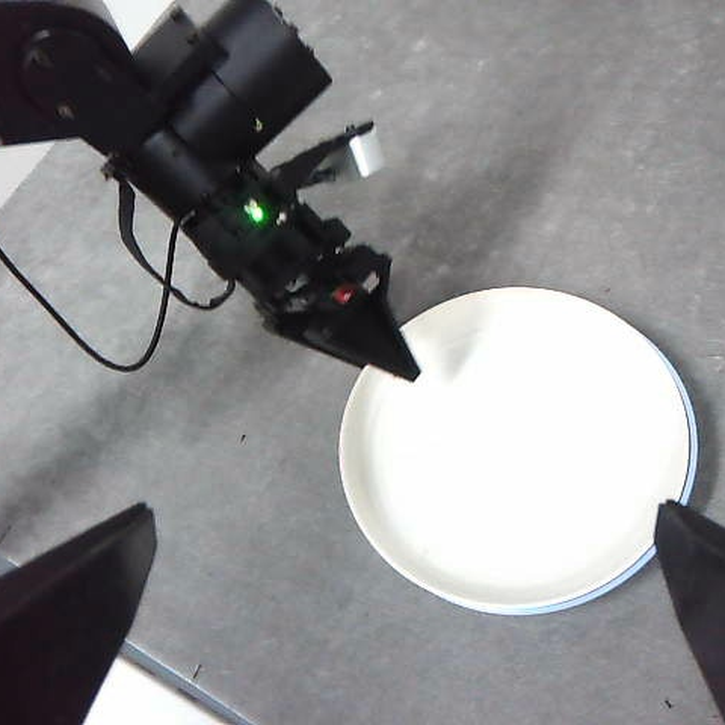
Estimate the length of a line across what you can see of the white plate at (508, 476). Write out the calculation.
True size: about 19.9 cm
Edge pixels: (428, 589), (603, 310)
Apparent size = sqrt((603 - 428)^2 + (589 - 310)^2) = 329 px
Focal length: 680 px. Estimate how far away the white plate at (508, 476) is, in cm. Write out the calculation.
Depth = focal length * true size / apparent size = 680 * 19.9 / 329 = 41.1 cm
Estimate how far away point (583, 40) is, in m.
0.597
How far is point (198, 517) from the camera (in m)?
0.480
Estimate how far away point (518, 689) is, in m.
0.359
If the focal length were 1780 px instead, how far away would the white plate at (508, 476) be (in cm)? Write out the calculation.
Depth = focal length * true size / apparent size = 1780 * 19.9 / 329 = 107.7 cm
